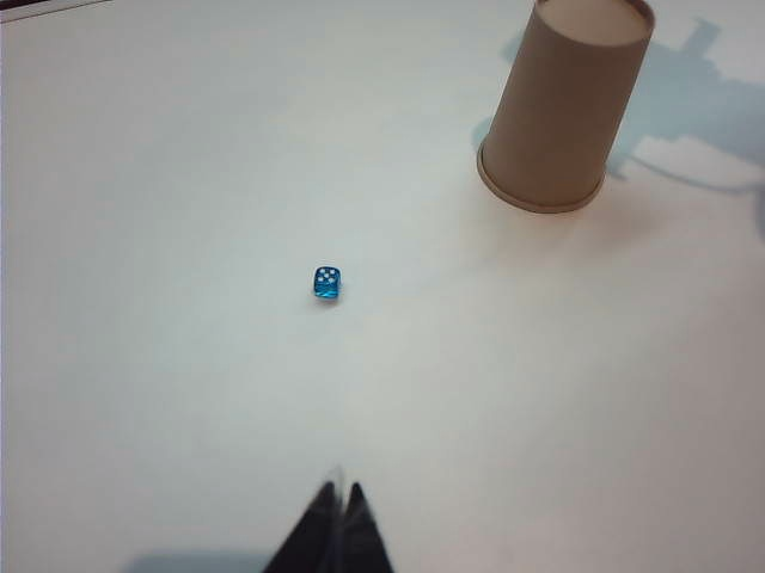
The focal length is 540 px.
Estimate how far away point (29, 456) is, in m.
0.22
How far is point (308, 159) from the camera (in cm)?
31.4
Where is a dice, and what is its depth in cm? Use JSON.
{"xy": [328, 275], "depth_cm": 25.6}
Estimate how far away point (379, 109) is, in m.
0.34
